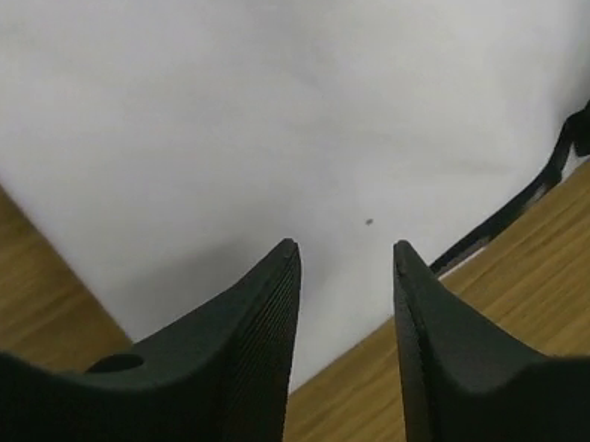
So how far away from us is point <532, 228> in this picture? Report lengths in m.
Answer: 0.229
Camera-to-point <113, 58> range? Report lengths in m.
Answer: 0.154
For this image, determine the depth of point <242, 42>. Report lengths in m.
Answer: 0.163
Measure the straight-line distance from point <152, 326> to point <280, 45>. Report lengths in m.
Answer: 0.089
